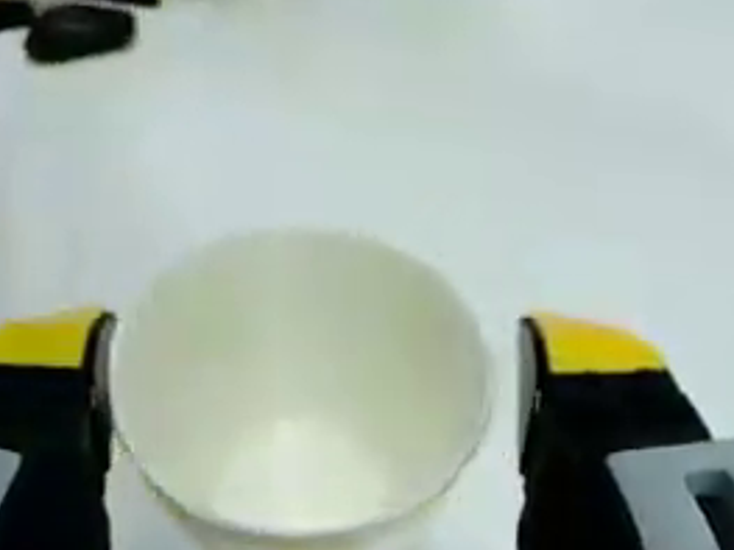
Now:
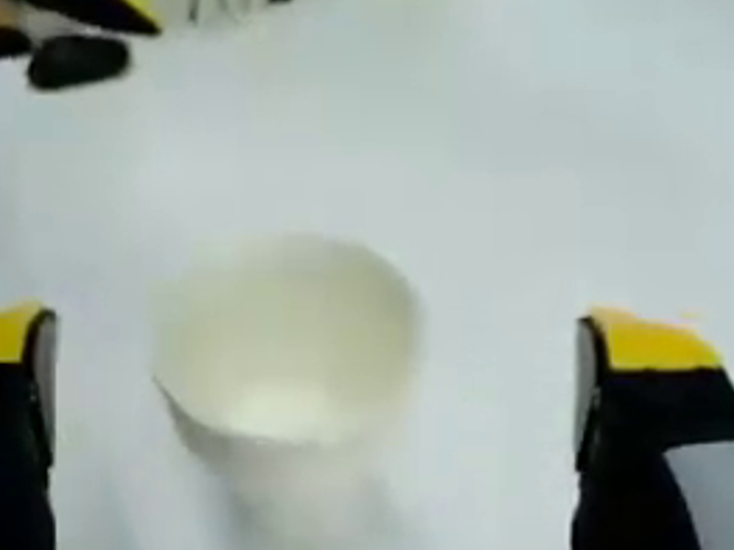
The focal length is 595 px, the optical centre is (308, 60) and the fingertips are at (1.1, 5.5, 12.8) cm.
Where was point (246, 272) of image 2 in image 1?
[250, 268]
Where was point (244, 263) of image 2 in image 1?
[247, 258]
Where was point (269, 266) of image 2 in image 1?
[275, 262]
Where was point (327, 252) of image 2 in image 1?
[340, 247]
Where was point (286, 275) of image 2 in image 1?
[294, 272]
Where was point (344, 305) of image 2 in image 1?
[360, 309]
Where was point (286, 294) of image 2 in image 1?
[293, 294]
